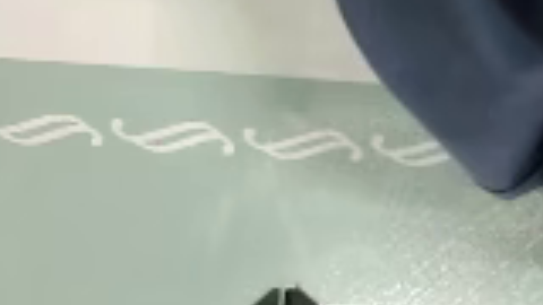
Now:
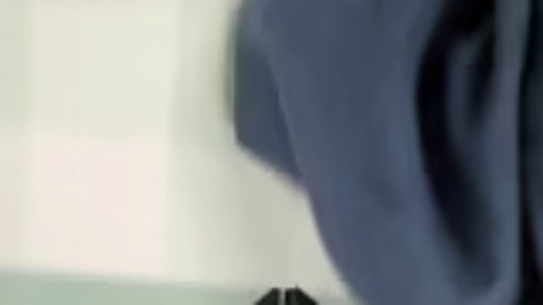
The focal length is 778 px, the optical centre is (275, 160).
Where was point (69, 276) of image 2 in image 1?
[48, 62]
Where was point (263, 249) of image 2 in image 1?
[268, 32]
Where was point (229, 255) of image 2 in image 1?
[229, 40]
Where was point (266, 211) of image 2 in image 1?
out of view
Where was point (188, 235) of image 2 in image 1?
[181, 15]
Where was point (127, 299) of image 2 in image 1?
[115, 89]
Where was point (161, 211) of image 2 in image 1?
out of view
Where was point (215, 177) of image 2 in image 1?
out of view
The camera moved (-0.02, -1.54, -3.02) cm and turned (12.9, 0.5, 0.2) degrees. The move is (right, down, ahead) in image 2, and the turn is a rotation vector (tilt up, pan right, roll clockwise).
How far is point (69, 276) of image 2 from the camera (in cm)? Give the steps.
Same point in image 1: (48, 62)
Lens distortion: small
Without the rotation = (48, 62) rotated by (-12.9, -0.5, -0.2) degrees = (41, 239)
Disparity in y = 239 - 276 = -37 px
Pixels from centre = 239 - 160 = 79 px
Depth = (focal length × move down - pixels from centre × move ahead) / disparity = (778 × (-1.54) - 79 × (-3.02)) / (-37) = (-1198.12 - (-238.58)) / (-37) = -959.54 / (-37) = 25.9 cm
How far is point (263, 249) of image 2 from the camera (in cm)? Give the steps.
Same point in image 1: (268, 32)
Lens distortion: small
Without the rotation = (268, 32) rotated by (-12.9, -0.5, -0.2) degrees = (261, 208)
Disparity in y = 208 - 249 = -41 px
Pixels from centre = 208 - 160 = 48 px
Depth = (focal length × move down - pixels from centre × move ahead) / disparity = (778 × (-1.54) - 48 × (-3.02)) / (-41) = (-1198.12 - (-144.96)) / (-41) = -1053.16 / (-41) = 25.7 cm
